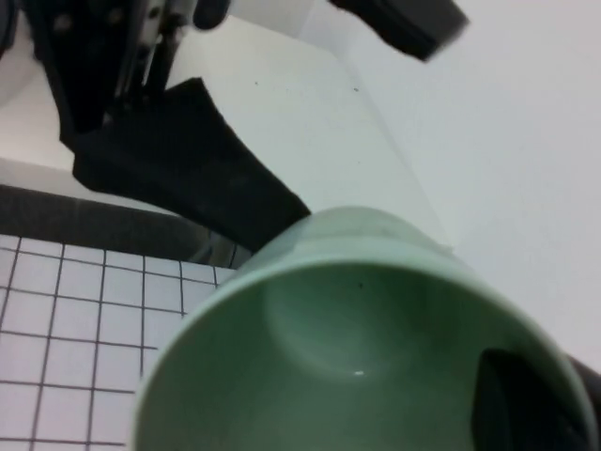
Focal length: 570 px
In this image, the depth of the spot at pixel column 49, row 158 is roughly 614 millimetres.
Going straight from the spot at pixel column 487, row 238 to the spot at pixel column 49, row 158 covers 542 millimetres.
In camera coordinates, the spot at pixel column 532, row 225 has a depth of 686 millimetres.
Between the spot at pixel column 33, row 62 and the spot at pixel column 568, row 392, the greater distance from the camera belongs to the spot at pixel column 33, row 62.
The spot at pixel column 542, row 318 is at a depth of 651 millimetres.
